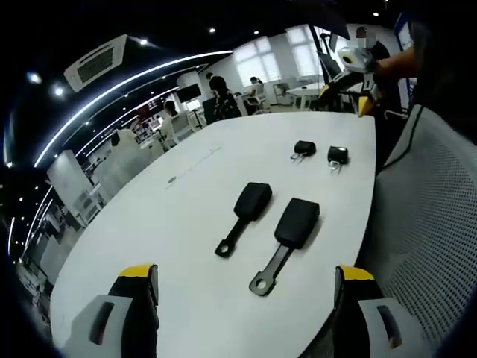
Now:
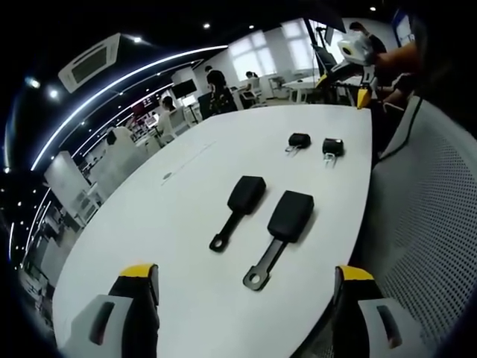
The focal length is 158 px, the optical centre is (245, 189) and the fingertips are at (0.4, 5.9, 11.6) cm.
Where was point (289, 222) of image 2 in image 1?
[295, 229]
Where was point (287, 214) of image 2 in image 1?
[293, 221]
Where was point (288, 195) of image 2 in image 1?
[294, 203]
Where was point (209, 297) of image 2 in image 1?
[214, 301]
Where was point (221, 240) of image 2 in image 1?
[227, 246]
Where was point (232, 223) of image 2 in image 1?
[238, 229]
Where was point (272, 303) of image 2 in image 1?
[277, 309]
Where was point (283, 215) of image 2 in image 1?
[289, 222]
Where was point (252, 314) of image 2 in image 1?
[257, 318]
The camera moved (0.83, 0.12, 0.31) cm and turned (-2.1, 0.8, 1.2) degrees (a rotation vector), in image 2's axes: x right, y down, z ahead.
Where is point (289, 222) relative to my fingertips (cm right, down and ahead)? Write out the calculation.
Match in image 1: (295, 229)
Lens distortion: small
Corrected for the turn = (295, 229) rotated by (2.1, -0.8, -1.2) degrees = (293, 222)
Disparity in x = 293 - 289 = 4 px, too small to triangulate
Estimated depth ≈ 21.0 cm
Right of the camera ≈ 6.1 cm
Down from the camera ≈ 4.7 cm
From the fingertips = (right, down, depth) - fingertips = (6.1, 4.7, 21.0) - (0.4, 5.9, 11.6) = (5.7, -1.2, 9.4) cm
Is that point where the fingertips would close? no
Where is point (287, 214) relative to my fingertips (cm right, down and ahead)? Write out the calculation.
Match in image 1: (293, 221)
Lens distortion: small
Corrected for the turn = (293, 221) rotated by (2.1, -0.8, -1.2) degrees = (291, 214)
Disparity in x = 291 - 287 = 4 px, too small to triangulate
Estimated depth ≈ 22.0 cm
Right of the camera ≈ 6.0 cm
Down from the camera ≈ 3.6 cm
From the fingertips = (right, down, depth) - fingertips = (6.0, 3.6, 22.0) - (0.4, 5.9, 11.6) = (5.6, -2.3, 10.4) cm
Is that point where the fingertips would close? no
